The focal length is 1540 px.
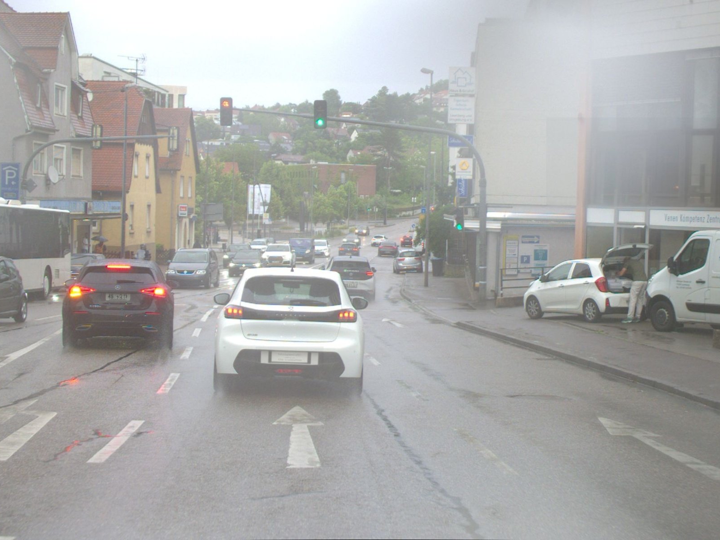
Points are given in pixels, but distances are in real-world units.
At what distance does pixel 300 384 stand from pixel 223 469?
5194 mm

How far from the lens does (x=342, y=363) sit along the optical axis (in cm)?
1637

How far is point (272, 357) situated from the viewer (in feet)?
53.7

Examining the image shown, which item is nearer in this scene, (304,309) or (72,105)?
(304,309)

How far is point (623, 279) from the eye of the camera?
1418 inches

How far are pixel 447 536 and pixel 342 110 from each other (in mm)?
45355

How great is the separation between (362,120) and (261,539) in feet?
149

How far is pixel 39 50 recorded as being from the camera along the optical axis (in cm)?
7053

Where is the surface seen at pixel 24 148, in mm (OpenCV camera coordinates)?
(-14550, -5236, 66995)

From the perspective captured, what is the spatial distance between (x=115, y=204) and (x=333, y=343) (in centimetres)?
5939

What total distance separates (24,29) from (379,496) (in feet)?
212

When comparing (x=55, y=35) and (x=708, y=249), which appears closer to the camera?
(x=708, y=249)

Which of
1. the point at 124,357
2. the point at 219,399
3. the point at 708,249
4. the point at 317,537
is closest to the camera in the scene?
the point at 317,537

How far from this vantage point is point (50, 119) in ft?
221

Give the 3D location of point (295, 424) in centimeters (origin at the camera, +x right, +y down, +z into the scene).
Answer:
(-59, 142, 1432)

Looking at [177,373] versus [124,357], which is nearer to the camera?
[177,373]

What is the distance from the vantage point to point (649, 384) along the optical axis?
70.2 feet

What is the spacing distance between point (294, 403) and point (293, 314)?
944mm

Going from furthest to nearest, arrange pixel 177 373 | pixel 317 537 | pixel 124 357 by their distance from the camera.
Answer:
1. pixel 124 357
2. pixel 177 373
3. pixel 317 537

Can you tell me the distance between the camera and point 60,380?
1850 cm

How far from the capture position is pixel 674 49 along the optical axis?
3775cm

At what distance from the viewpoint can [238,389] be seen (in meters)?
16.3

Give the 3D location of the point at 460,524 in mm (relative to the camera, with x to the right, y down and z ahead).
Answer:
(598, 1508, 9202)
